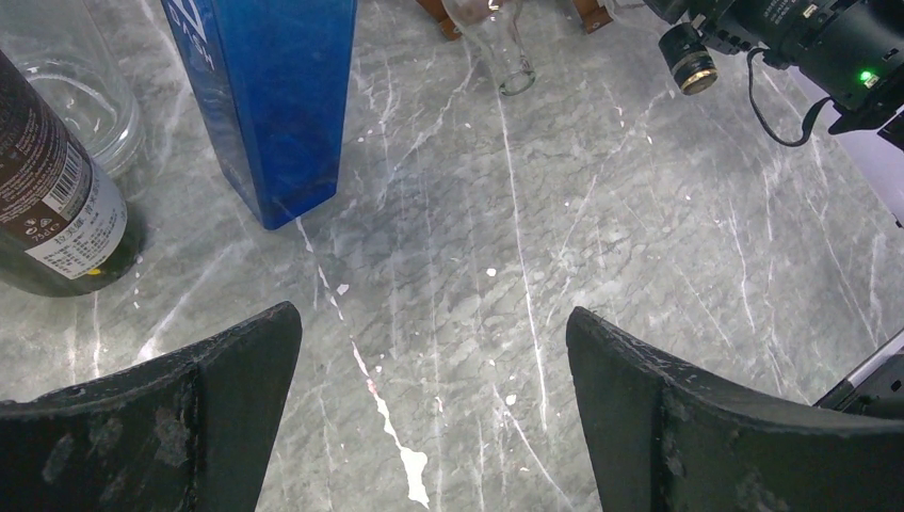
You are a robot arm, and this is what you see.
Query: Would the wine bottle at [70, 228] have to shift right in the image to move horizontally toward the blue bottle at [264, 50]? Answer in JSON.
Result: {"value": "yes"}
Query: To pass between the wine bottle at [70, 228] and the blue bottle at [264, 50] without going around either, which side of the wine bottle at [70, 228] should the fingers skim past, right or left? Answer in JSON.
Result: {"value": "right"}
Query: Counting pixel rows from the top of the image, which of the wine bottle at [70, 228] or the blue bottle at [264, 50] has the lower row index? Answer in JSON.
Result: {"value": "the blue bottle"}
